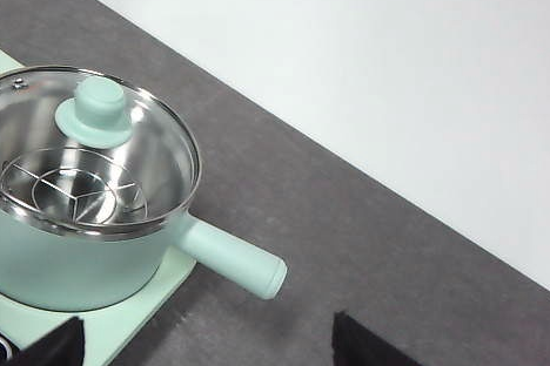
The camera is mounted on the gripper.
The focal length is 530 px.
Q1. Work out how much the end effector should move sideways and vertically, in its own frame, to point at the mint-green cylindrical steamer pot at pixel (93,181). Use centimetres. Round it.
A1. 9 left, 6 down

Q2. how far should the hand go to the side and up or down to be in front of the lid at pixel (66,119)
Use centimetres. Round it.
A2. 9 left, 0 up

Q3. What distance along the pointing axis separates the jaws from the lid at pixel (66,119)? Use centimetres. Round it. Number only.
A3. 22

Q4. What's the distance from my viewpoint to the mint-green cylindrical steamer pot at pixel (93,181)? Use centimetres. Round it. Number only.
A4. 40

